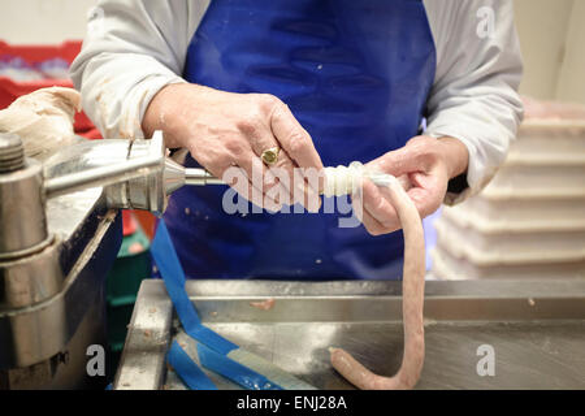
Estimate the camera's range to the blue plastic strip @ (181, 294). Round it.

94 centimetres

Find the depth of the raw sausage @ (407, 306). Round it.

87 centimetres

